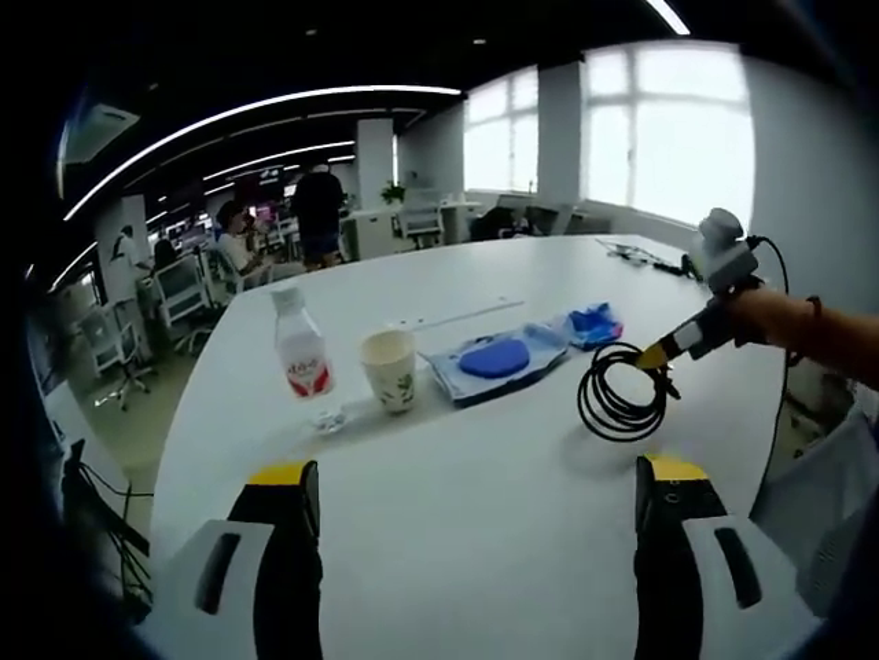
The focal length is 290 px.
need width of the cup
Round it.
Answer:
2 in
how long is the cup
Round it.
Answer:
4 in
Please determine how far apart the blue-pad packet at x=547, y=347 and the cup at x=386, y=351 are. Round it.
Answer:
10 in
